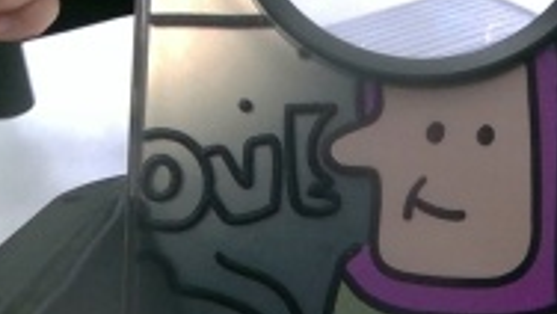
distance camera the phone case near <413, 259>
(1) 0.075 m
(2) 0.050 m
1
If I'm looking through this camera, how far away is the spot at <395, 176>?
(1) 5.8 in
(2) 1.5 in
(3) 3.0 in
3
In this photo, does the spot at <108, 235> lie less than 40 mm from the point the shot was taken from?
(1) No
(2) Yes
1
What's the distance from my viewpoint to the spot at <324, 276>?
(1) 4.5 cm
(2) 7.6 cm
2
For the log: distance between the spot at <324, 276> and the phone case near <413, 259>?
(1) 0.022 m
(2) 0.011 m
2
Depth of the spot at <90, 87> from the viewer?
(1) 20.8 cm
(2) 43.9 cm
2
